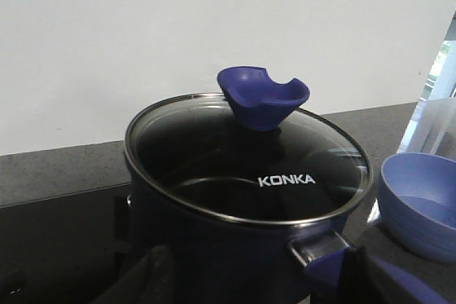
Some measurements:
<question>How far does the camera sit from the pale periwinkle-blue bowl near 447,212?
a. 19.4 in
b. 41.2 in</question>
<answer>a</answer>
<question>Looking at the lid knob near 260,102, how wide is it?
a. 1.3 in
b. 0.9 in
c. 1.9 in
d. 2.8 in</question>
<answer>c</answer>
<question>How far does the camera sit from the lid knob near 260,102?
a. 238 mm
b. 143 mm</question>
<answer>a</answer>
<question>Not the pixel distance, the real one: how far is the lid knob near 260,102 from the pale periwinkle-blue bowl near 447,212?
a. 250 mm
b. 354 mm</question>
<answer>b</answer>
